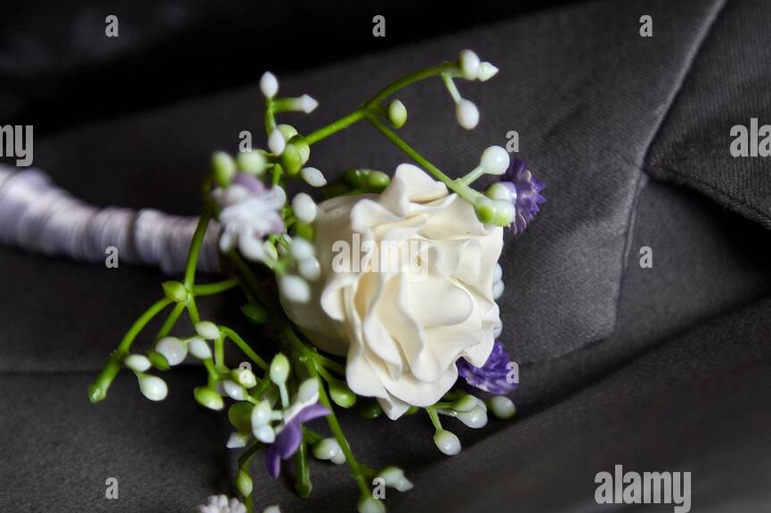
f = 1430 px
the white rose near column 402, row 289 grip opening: 1.6 in
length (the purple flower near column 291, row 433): 0.5 in
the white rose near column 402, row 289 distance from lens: 8.7 in
